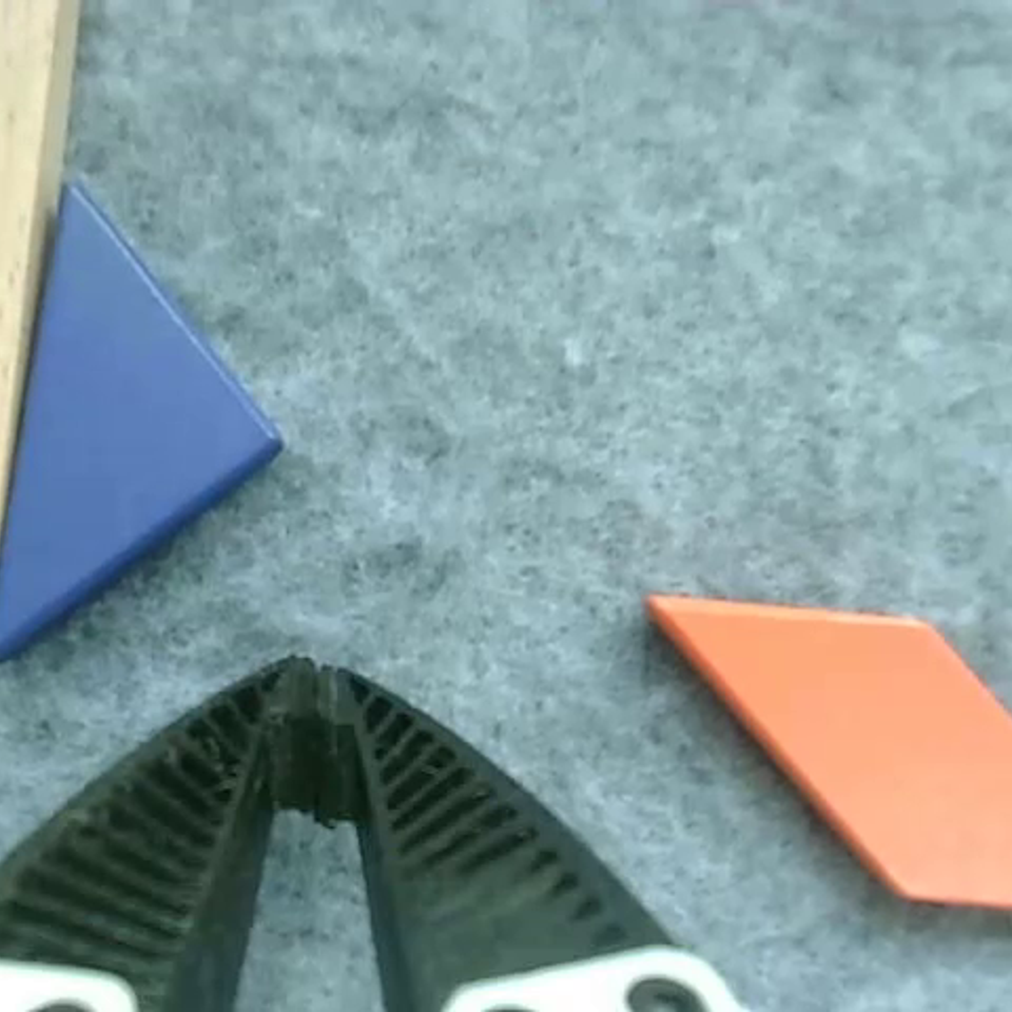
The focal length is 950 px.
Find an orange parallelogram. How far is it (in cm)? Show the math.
Position in the image: (859, 728)
Endpoints: (799, 787), (953, 649)
Span in the image = √((953 - 799)² + (787 - 649)²) = 207 px
Actual span ≈ 2.7 cm
Depth = focal length × actual span / span in the image = 950 × 2.7 / 207 = 12.4 cm
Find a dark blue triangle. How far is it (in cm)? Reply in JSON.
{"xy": [112, 431], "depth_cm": 12.6}
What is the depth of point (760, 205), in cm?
14.2
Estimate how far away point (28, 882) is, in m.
0.086
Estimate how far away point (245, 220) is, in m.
0.139
